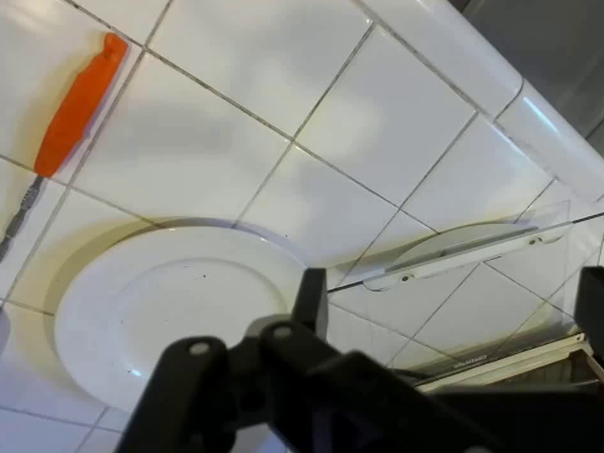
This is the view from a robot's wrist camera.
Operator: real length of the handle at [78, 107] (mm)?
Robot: 104
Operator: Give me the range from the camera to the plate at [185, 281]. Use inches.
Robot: 14.6
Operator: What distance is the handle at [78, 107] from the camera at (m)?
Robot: 0.292
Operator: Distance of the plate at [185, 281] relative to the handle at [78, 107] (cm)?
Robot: 14.6
